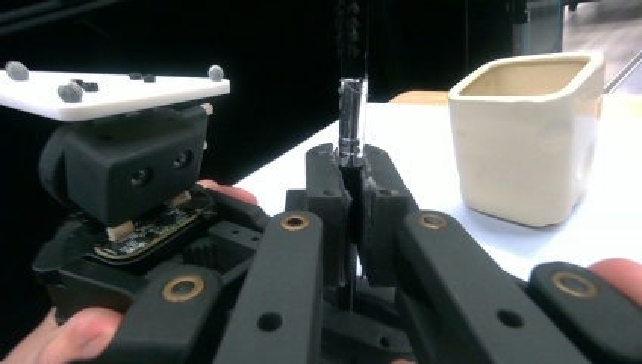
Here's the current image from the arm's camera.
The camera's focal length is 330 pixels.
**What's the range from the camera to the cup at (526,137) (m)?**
0.210 metres.

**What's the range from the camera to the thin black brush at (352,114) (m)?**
0.092 metres.

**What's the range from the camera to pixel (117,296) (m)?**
0.105 metres.

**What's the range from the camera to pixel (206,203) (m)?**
0.151 metres.

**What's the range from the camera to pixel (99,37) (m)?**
0.856 metres.

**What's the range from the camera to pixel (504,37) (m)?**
1.333 metres.

